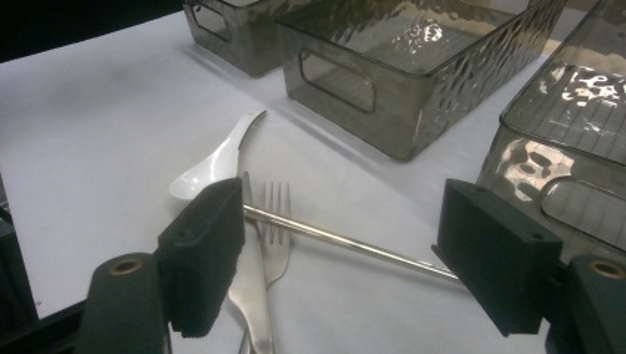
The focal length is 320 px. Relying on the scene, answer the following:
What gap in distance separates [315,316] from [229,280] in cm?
10.9

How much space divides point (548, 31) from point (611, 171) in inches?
10.50

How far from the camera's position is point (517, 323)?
2.78 inches

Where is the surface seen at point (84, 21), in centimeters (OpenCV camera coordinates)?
(-37.5, -25.7, 52.5)

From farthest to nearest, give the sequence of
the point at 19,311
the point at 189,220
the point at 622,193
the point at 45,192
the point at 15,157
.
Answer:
1. the point at 15,157
2. the point at 45,192
3. the point at 19,311
4. the point at 622,193
5. the point at 189,220

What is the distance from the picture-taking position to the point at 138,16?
541mm

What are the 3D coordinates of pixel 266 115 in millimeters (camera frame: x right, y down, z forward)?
(-44, -59, 310)

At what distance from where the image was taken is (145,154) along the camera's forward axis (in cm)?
28.0

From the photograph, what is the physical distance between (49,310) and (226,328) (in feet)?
0.355

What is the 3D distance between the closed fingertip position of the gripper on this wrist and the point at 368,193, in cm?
12.7

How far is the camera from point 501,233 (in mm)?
73

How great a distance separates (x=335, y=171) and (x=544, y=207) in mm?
135

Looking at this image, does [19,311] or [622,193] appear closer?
[622,193]

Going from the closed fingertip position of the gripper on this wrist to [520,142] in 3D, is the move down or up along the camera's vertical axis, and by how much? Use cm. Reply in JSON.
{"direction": "up", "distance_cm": 2.4}

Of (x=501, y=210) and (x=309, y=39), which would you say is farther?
(x=309, y=39)

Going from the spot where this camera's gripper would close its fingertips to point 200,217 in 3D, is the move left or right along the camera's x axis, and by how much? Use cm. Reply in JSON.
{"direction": "left", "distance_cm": 3.5}

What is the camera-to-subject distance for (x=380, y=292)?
18.4cm

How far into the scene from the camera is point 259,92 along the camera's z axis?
1.114ft

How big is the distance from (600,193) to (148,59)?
458mm

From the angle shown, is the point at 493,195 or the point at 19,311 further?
the point at 19,311

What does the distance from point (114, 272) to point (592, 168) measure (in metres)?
0.186

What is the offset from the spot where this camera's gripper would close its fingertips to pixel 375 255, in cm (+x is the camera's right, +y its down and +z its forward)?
(3.0, 4.2, 8.6)

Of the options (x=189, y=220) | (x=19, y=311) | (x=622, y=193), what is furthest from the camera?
(x=19, y=311)

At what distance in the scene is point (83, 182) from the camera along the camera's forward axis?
26.1 centimetres

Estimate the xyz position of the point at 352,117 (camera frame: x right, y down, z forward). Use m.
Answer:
(0.033, -0.050, 0.266)

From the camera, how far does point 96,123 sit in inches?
12.49

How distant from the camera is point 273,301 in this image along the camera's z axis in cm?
18.4
